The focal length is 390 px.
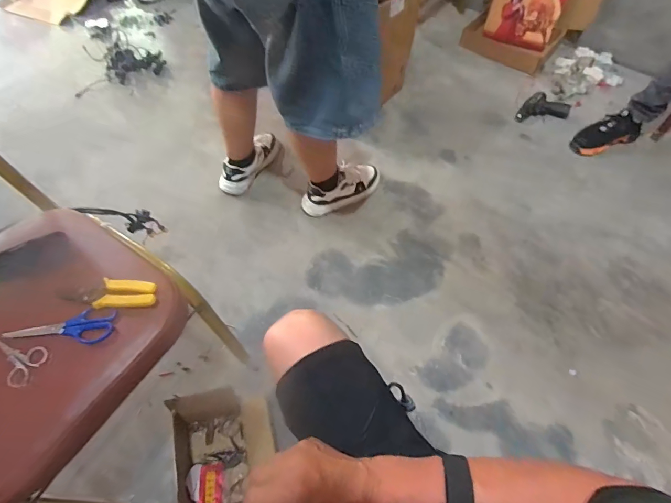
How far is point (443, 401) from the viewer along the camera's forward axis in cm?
95.7

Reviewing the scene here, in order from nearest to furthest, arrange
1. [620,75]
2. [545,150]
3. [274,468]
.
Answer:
[274,468] → [545,150] → [620,75]

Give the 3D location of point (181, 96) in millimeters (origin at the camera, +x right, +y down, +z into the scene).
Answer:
(-588, -592, 1491)

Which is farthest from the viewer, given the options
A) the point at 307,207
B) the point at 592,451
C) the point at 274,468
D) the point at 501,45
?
the point at 501,45

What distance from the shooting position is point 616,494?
0.287 m

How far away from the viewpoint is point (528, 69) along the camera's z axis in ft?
5.273

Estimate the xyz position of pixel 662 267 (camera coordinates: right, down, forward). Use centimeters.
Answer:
(100.1, 4.9, 119.4)

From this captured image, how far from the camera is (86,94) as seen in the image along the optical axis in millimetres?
1503

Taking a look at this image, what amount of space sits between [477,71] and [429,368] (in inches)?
50.08

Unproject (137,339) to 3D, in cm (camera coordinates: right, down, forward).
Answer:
(-29.8, 13.3, 58.7)

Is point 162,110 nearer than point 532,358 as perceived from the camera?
No

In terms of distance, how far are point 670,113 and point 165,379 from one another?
5.736 feet

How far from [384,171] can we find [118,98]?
3.551 feet

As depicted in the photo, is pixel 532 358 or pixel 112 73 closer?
pixel 532 358

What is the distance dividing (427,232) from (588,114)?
32.87 inches

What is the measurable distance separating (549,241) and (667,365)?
1.488ft

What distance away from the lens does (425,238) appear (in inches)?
47.56

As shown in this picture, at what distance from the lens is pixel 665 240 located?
1.195 meters

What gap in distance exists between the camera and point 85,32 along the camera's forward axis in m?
1.771

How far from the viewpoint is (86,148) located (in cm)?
141.1

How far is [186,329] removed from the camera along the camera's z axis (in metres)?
1.002

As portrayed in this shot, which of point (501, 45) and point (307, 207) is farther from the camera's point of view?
point (501, 45)

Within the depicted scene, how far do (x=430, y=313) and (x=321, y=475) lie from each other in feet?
2.479
